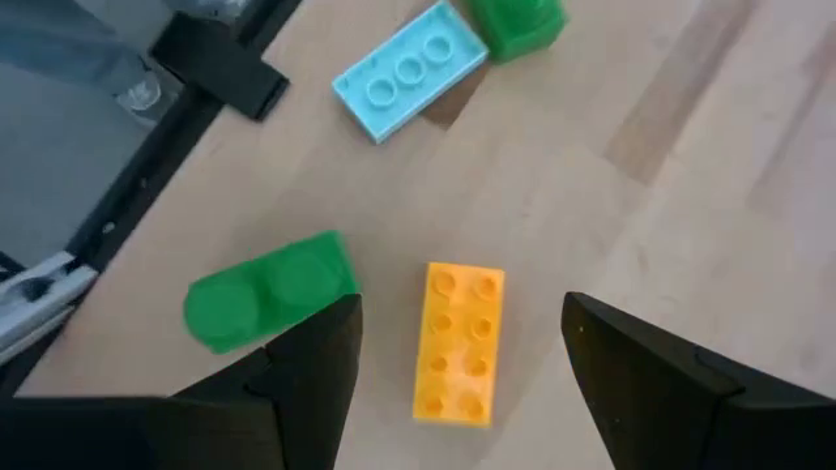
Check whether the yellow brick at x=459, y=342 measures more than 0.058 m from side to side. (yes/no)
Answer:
No.
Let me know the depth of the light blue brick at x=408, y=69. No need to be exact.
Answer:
0.18 m, roughly.
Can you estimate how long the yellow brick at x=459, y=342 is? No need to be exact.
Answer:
Approximately 0.06 m.
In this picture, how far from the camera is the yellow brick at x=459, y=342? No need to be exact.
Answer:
Depth: 0.17 m.
